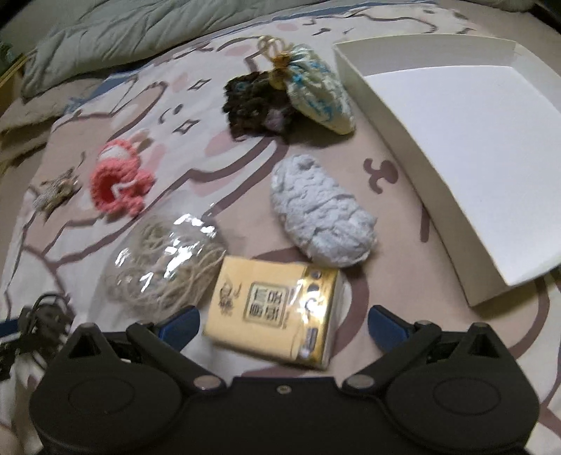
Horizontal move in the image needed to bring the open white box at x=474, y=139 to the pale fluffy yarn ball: left.
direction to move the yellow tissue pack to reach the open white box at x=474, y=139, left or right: right
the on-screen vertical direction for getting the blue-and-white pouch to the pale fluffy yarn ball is down
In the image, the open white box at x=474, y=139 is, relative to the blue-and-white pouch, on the right.
